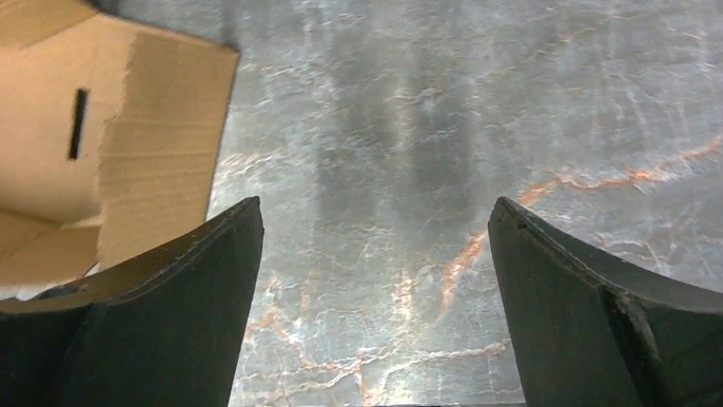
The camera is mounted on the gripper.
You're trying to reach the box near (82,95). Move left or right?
left

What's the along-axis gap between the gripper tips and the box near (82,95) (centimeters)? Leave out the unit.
5.3

